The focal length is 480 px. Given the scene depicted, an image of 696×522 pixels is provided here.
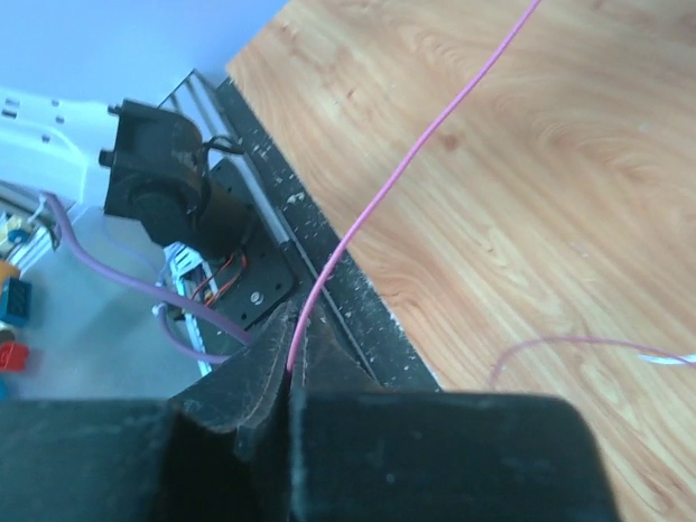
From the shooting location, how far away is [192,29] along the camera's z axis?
597mm

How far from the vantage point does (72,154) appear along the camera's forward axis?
0.309 metres

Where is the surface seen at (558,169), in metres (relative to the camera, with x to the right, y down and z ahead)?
(0.138, -0.060, 0.325)

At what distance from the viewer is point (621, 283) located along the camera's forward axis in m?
0.280

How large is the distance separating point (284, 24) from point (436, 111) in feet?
0.922

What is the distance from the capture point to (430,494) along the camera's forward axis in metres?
0.029

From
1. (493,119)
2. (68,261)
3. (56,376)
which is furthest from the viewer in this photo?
(68,261)

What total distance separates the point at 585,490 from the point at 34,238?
0.817 m

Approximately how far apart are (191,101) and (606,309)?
1.748ft

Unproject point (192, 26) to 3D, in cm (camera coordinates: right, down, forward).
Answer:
(-19.9, -29.9, 59.4)

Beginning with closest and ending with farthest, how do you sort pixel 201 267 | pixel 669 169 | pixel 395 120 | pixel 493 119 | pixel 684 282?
pixel 684 282, pixel 669 169, pixel 493 119, pixel 395 120, pixel 201 267

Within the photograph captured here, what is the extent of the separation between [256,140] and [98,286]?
0.254 meters

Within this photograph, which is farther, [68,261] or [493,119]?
[68,261]

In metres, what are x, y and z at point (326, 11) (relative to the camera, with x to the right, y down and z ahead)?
(-0.024, -0.279, 0.533)

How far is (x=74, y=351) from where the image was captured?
0.519m

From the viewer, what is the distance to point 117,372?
46.8 centimetres

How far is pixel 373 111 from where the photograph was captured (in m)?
0.434

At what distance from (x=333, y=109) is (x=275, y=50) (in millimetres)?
155

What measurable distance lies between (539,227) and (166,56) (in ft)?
1.713

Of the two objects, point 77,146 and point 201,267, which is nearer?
point 77,146

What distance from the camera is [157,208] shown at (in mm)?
344

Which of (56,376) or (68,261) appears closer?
(56,376)

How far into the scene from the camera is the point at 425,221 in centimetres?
36.1
